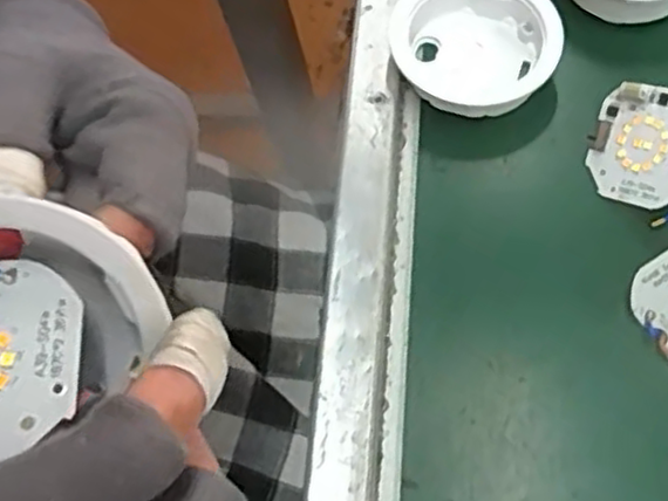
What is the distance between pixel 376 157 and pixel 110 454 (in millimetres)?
188

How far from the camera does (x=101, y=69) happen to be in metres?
0.248

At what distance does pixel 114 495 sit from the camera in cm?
15.9

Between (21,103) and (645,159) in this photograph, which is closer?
(21,103)

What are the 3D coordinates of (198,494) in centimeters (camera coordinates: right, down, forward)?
(-2.7, 5.1, 17.8)

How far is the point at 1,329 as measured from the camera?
0.620 ft

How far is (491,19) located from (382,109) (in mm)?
71

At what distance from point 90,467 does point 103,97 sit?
125 millimetres

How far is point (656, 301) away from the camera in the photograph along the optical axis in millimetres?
267

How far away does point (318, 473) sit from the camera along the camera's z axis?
10.55 inches

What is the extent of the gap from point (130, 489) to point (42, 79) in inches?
5.46

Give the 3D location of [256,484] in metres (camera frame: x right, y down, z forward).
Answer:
(-0.041, 0.130, 0.464)

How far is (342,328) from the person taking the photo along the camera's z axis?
0.944 ft

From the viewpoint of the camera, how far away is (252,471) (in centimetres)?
46.4

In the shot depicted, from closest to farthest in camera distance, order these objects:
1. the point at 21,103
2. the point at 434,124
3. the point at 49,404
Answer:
the point at 49,404 → the point at 21,103 → the point at 434,124

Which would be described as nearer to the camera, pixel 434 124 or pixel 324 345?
pixel 324 345

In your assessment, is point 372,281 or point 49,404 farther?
point 372,281

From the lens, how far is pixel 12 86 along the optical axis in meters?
0.247

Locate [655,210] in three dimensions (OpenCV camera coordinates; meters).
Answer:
(0.124, -0.015, 0.287)

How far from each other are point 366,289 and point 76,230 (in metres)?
0.129

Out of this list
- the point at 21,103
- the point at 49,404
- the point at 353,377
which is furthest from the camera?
the point at 353,377

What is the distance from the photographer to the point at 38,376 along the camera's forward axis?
186 mm
